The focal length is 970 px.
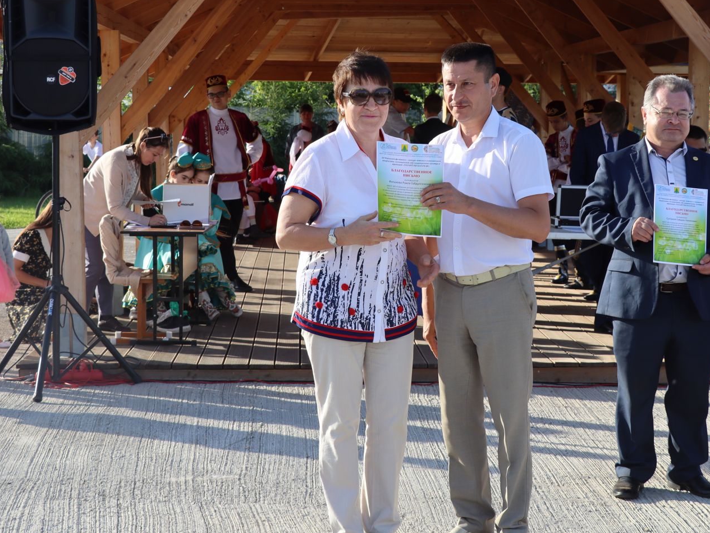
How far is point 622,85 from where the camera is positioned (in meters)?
14.5

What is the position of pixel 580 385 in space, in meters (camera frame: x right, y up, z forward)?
(1.39, -0.74, 6.02)

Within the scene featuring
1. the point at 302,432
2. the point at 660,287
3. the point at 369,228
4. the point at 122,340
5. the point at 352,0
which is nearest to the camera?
the point at 369,228

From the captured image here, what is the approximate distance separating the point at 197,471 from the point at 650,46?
30.4 ft

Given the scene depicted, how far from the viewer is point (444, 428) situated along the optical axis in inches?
138

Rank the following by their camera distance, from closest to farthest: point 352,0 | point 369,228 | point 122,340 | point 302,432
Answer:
point 369,228 → point 302,432 → point 122,340 → point 352,0

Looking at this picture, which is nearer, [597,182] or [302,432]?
[597,182]

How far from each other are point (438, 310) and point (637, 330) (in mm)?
1025

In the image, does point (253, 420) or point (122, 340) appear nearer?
point (253, 420)

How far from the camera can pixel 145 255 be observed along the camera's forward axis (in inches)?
296

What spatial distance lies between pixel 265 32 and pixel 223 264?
4.73 metres

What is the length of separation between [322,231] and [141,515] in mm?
1490

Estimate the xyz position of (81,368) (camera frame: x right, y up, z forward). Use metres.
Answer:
(-1.67, -0.62, 5.99)

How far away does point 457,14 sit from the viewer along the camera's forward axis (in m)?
13.7

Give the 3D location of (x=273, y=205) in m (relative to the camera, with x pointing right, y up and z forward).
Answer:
(-1.20, 0.89, 14.29)

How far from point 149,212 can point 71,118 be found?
60.5 inches

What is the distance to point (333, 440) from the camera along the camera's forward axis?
10.7 feet

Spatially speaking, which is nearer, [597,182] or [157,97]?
[597,182]

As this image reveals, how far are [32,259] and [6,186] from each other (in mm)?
18486

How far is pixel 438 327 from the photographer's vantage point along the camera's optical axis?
3.40 meters

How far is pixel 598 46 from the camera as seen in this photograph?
11.6m

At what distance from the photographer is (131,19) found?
10.1 meters

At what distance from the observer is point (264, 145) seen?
37.2ft
